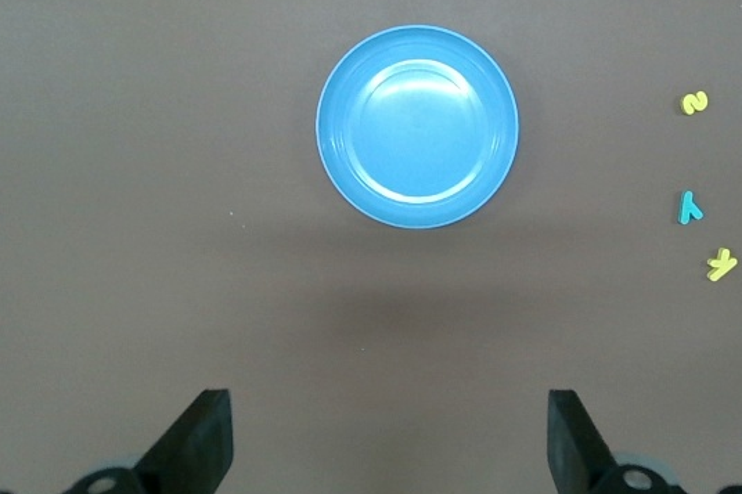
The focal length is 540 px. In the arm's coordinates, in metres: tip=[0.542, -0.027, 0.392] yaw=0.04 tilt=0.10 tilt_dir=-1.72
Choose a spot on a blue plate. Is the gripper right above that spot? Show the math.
Blue plate: pixel (418, 126)
Going straight down, the gripper lands at: (422, 188)
Error right in the picture ≈ -0.003 m
Error up in the picture ≈ 0.062 m
Picture right, in the arm's axes = (cos(yaw), sin(yaw)) = (cos(0.04), sin(0.04)) = (0.999, 0.040)
Picture up, in the arm's axes = (-sin(yaw), cos(yaw)) = (-0.040, 0.999)
Move = error right * picture right + error up * picture up = -0.003 * (0.999, 0.040) + 0.062 * (-0.040, 0.999) = (-0.005, 0.062) m
Target = tip + move = (0.542, -0.027) + (-0.005, 0.062) = (0.537, 0.035) m
Length of the move = sqrt((-0.005)^2 + 0.062^2) = 0.062 m
Lined up (within 0.02 m)? 0.062 >= 0.02, so no
